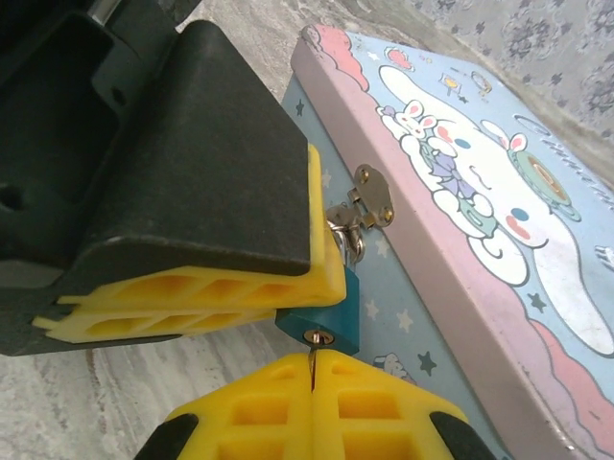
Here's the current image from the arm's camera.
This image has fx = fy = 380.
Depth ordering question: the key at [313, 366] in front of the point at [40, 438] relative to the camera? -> Yes.
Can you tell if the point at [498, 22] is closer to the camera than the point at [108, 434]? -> No.
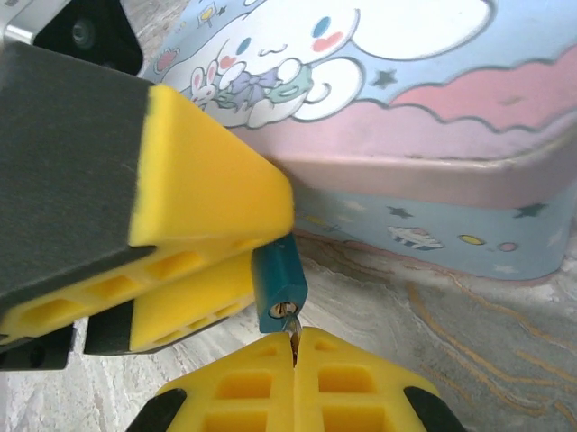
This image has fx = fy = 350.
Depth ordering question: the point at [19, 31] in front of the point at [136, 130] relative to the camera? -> No.
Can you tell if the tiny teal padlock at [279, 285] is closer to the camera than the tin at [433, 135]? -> No.
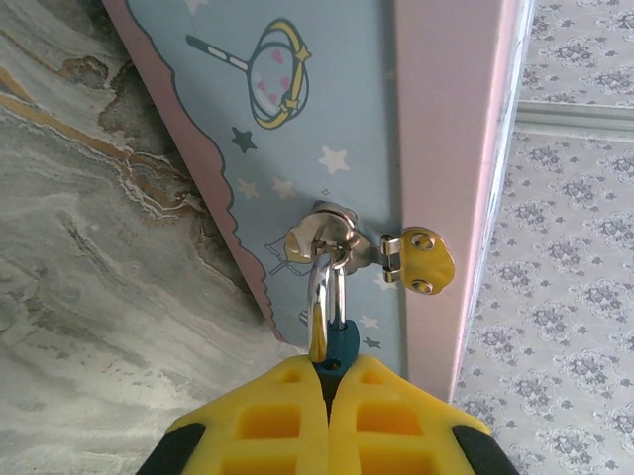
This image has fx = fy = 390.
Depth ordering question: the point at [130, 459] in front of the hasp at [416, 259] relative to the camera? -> No.
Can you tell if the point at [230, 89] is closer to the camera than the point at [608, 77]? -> Yes.
